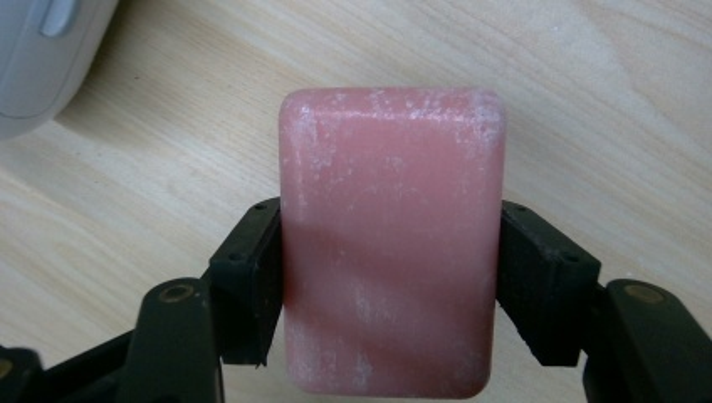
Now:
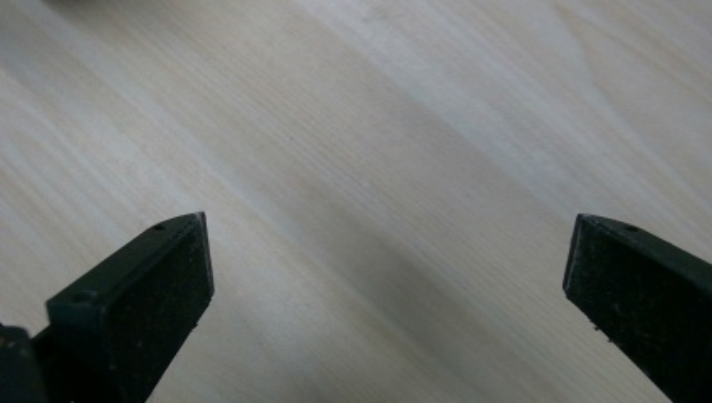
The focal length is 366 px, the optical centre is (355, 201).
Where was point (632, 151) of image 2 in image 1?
[684, 159]
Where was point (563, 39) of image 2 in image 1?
[589, 42]
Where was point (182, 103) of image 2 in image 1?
[194, 190]
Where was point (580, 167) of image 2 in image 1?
[622, 187]
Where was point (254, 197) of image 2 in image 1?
hidden
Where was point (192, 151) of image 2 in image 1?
[216, 236]
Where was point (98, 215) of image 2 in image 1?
hidden
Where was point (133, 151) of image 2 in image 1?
[163, 244]
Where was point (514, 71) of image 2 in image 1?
[535, 92]
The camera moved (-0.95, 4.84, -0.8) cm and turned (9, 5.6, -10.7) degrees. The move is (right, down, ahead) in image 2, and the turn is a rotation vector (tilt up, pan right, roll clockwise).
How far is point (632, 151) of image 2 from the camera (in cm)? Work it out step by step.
In image 1: (684, 159)
Lens distortion: small
Without the rotation = (684, 159) rotated by (-9, -5.6, 10.7) degrees = (623, 272)
Parallax in y = 272 - 151 = 121 px
Pixels from centre = 272 - 201 = 71 px
Depth = (focal length · move down - pixels from centre · move ahead) / parallax = (366 · 4.84 - 71 · (-0.8)) / 121 = (1771.44 - (-56.8)) / 121 = 1828.24 / 121 = 15.1 cm
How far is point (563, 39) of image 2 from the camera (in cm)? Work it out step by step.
In image 1: (589, 42)
Lens distortion: small
Without the rotation = (589, 42) rotated by (-9, -5.6, 10.7) degrees = (550, 151)
Parallax in y = 151 - 39 = 112 px
Pixels from centre = 151 - 201 = -50 px
Depth = (focal length · move down - pixels from centre · move ahead) / parallax = (366 · 4.84 - (-50) · (-0.8)) / 112 = (1771.44 - 40) / 112 = 1731.44 / 112 = 15.5 cm
